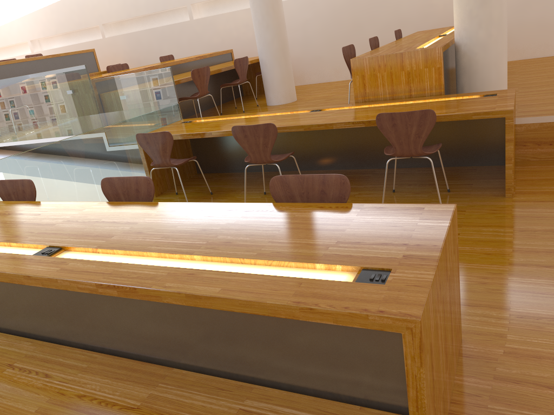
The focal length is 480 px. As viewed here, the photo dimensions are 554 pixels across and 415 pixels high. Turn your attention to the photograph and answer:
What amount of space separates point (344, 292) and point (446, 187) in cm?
257

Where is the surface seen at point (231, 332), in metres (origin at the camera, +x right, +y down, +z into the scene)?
(-0.14, 0.39, 1.49)

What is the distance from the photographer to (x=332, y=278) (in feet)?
4.82

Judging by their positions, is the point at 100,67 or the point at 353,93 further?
the point at 100,67

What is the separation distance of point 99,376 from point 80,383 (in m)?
0.06

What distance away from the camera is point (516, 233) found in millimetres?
2772

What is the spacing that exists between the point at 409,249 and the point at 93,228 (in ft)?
4.73

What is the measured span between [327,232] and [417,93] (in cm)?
270

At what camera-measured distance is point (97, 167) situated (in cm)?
424

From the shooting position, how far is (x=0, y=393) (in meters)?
1.68

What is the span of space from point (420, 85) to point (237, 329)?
316 cm

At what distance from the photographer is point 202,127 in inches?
174

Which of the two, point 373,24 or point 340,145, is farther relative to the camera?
point 373,24

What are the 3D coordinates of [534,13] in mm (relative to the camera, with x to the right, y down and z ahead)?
(3485, -2635, 6500)

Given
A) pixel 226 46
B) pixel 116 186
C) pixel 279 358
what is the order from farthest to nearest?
pixel 226 46 > pixel 116 186 > pixel 279 358

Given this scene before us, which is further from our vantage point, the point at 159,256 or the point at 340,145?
the point at 340,145

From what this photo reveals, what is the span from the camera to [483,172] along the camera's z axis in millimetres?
3826

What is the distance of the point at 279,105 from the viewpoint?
21.4 feet

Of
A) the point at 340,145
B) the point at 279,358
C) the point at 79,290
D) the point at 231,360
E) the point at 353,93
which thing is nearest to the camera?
the point at 279,358

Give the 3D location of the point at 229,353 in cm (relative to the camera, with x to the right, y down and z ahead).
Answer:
(-15, 46, 153)

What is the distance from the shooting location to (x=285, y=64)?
6.40 metres

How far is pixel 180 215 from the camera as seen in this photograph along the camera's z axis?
2186mm

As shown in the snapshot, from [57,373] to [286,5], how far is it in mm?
7370
